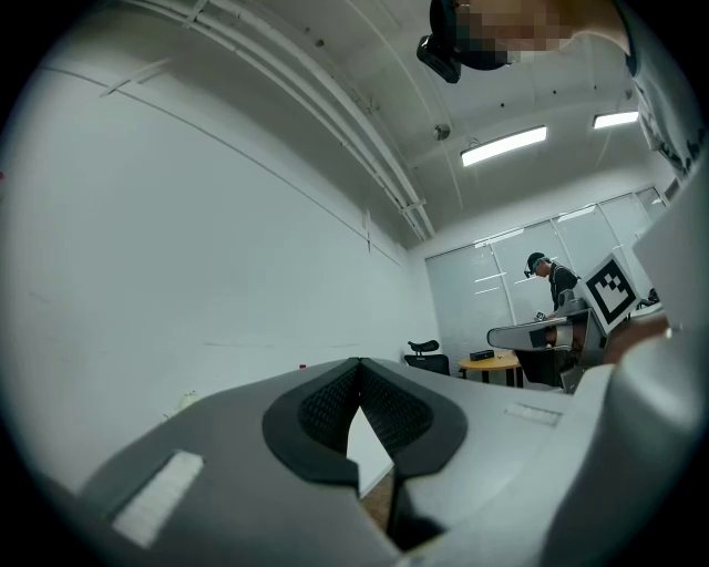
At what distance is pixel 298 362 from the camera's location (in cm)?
79.1

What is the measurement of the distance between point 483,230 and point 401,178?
5.545 ft

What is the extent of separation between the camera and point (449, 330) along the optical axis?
222.0cm

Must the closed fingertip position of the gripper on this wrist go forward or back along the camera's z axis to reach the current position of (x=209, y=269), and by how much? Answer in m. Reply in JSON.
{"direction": "forward", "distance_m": 0.456}

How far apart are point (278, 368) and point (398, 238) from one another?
8.517ft

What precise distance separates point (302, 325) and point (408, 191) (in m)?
1.850

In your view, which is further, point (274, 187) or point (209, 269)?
point (274, 187)

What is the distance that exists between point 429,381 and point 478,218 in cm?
321.2

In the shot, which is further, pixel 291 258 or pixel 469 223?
pixel 469 223

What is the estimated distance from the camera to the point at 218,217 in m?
0.625

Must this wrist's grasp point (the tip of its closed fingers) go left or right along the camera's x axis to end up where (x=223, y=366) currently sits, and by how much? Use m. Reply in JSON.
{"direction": "left", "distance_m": 0.531}

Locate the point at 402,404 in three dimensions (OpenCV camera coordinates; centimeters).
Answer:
(2.3, 6.0, 7.0)

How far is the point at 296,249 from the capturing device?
3.198 feet

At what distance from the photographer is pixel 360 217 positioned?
1.792 m

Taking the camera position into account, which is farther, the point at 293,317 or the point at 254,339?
the point at 293,317

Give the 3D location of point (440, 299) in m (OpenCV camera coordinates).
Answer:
(1.304, 0.272, 2.423)

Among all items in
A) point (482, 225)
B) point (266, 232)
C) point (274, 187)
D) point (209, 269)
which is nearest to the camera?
point (209, 269)

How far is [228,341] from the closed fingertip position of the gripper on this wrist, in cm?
72.1

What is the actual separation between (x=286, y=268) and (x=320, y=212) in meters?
0.611

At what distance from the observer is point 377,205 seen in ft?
7.707

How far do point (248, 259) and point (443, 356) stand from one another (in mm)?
1718

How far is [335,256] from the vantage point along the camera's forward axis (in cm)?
126.2

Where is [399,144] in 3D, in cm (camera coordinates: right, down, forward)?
(66.5, -212.1, 210.4)

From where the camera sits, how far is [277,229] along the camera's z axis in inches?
35.13

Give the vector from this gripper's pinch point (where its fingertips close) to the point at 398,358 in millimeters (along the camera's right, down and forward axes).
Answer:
(440, 761, 1552)

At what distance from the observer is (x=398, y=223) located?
3.037m

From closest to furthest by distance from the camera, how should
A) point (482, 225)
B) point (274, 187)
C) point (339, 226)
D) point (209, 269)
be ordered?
point (209, 269) < point (274, 187) < point (339, 226) < point (482, 225)
